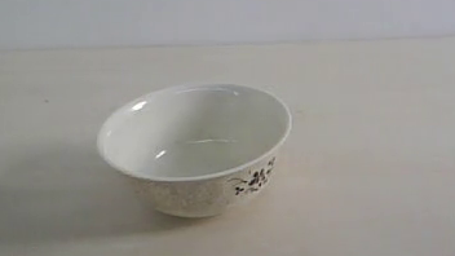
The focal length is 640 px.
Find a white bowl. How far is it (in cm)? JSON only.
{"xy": [197, 148], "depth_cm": 47.3}
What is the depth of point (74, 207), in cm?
43.9
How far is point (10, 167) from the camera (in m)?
0.481
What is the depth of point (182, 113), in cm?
46.5
